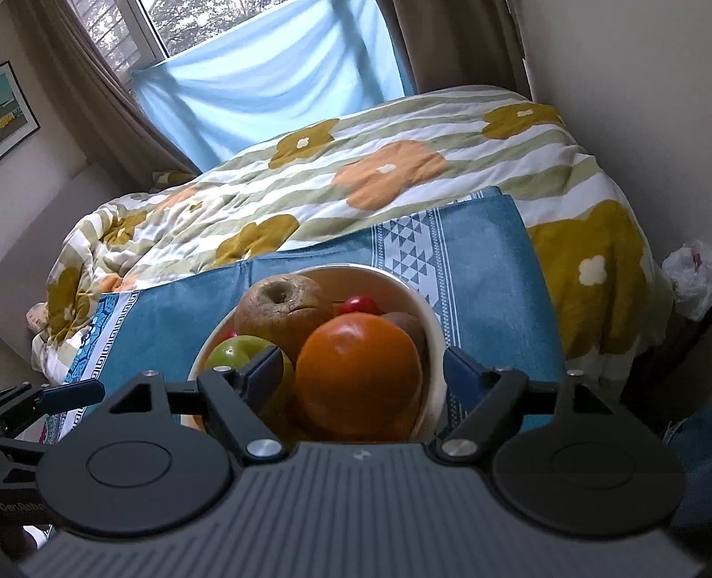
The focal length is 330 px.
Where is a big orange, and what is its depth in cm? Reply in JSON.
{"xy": [359, 374], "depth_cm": 11.8}
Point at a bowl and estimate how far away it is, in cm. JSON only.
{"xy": [339, 279], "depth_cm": 26.6}
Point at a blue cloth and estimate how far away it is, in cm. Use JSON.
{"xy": [305, 63], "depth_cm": 126.0}
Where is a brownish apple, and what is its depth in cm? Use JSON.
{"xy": [280, 310], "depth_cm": 20.7}
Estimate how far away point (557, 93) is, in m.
0.85
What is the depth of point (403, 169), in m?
0.77
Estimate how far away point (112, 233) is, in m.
1.11
